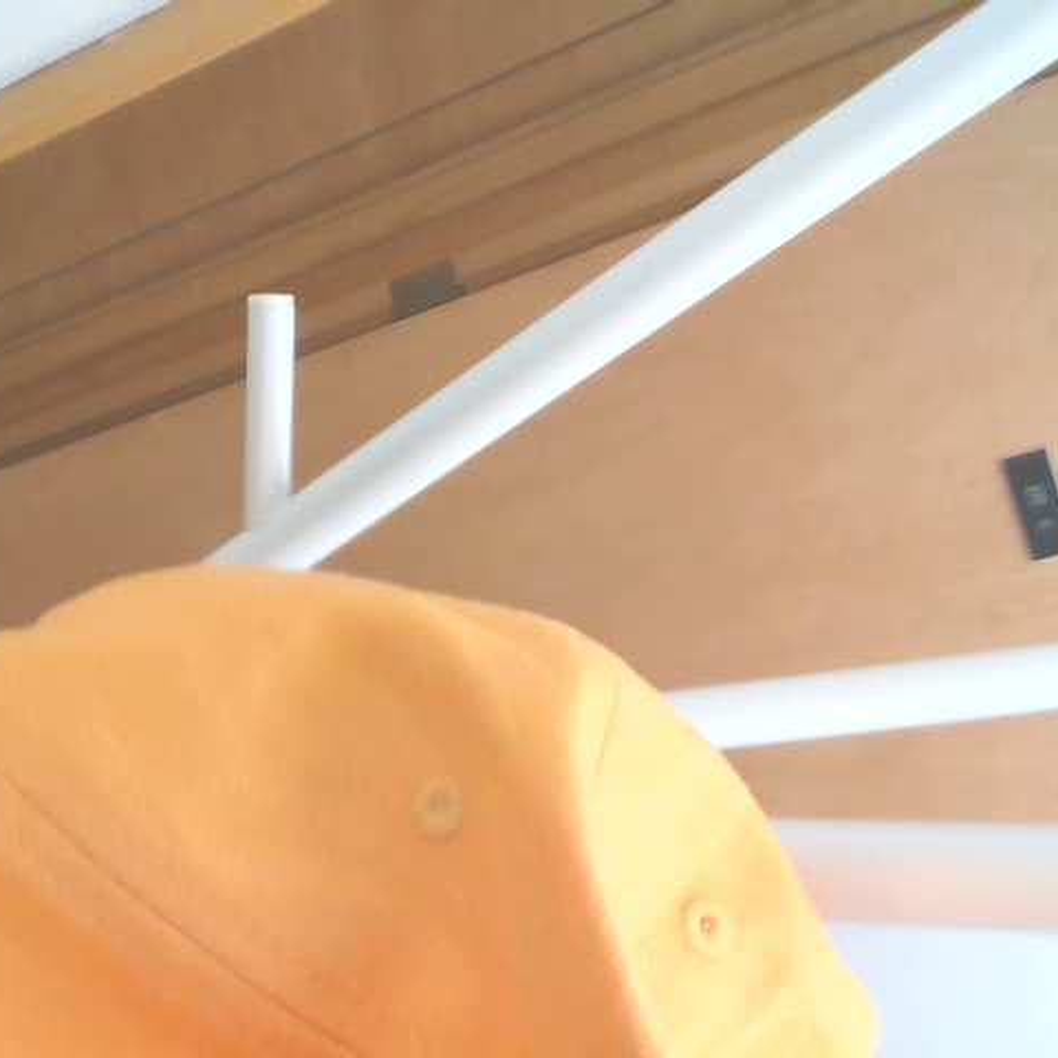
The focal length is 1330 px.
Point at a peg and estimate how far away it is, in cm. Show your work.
Pixel: (272, 406)
Endpoints: (267, 523), (271, 294)
Size in pixels = sqrt((271 - 267)^2 + (523 - 294)^2) = 229 px
Real size: about 5.9 cm
Distance from the camera = focal length * real size / size in pixels = 1330 * 5.9 / 229 = 34.3 cm
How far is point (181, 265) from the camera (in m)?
1.59
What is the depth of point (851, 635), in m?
1.38
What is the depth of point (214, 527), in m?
1.53
